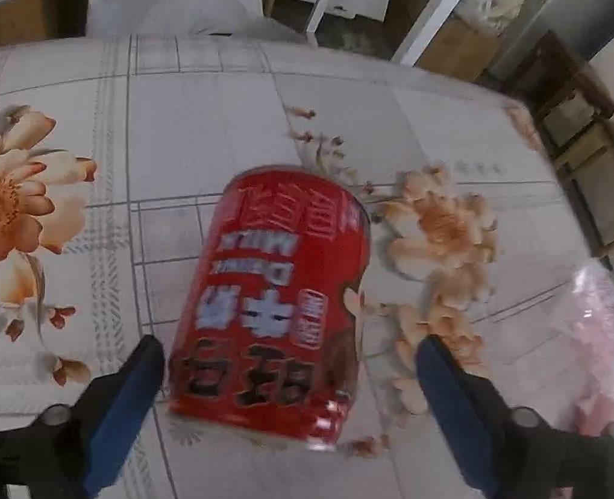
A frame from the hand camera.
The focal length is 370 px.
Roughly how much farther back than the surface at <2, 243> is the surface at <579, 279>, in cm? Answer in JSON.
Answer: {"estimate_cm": 12.3}
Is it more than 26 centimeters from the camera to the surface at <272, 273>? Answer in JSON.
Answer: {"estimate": false}
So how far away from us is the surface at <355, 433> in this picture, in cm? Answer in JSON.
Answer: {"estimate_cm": 15.1}
